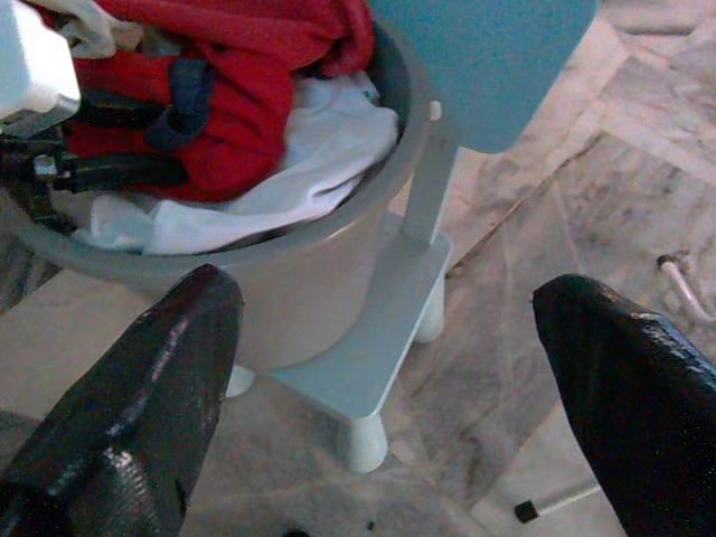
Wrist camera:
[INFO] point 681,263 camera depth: 0.918 m
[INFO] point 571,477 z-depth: 0.727 m
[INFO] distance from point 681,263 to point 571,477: 0.509 m
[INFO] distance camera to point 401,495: 0.716 m
